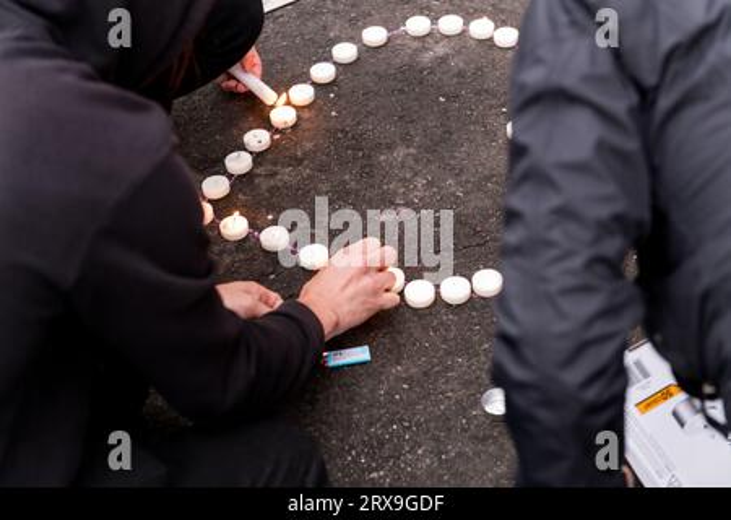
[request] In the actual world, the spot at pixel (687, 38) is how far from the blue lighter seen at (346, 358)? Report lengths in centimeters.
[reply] 69.5 cm
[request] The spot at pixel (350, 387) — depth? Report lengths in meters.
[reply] 1.634 m
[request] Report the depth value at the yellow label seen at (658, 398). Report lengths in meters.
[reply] 1.531 m
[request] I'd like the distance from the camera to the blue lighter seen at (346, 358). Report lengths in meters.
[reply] 1.650 m
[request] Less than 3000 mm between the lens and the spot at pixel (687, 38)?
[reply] Yep
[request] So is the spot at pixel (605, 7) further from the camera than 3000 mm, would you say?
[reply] Nope
